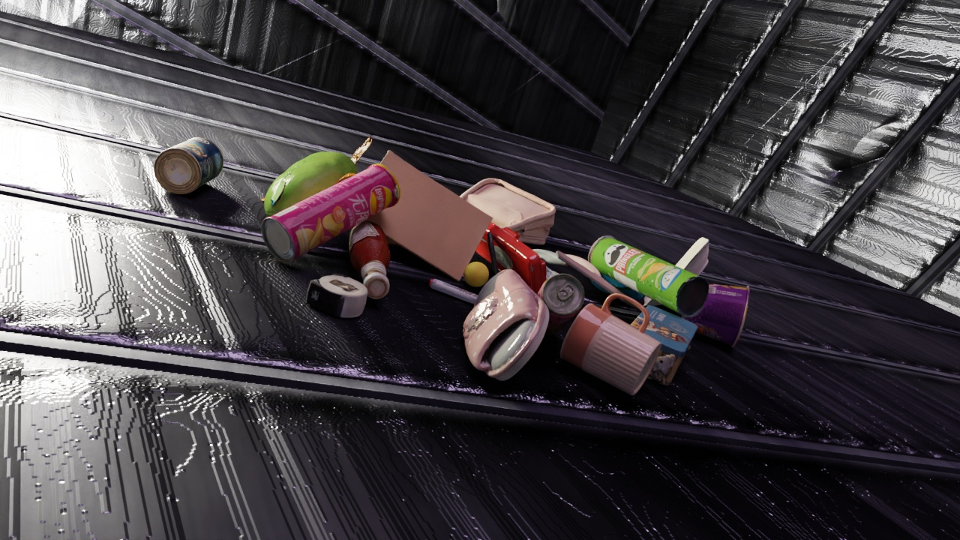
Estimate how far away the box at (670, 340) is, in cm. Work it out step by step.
Edge pixels: (664, 310), (664, 385)
Actual span ≈ 11.3 cm
Span in pixels = 385 − 310 = 75 px
Focal length ≈ 690 px
Depth = focal length × actual span / span in pixels = 690 × 11.3 / 75 = 104.0 cm
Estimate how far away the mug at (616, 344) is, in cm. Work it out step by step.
Edge pixels: (574, 320), (655, 362)
Actual span ≈ 12.0 cm
Span in pixels = √((655 − 574)² + (362 − 320)²) = 91 px
Depth = focal length × actual span / span in pixels = 690 × 12.0 / 91 = 91.0 cm
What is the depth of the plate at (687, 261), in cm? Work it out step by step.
Edge pixels: (705, 237), (647, 304)
Actual span ≈ 16.0 cm
Span in pixels = √((705 − 647)² + (304 − 237)²) = 89 px
Depth = focal length × actual span / span in pixels = 690 × 16.0 / 89 = 124.0 cm
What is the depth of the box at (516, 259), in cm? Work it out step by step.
Edge pixels: (483, 236), (546, 275)
Actual span ≈ 12.9 cm
Span in pixels = √((546 − 483)² + (275 − 236)²) = 74 px
Depth = focal length × actual span / span in pixels = 690 × 12.9 / 74 = 120.3 cm
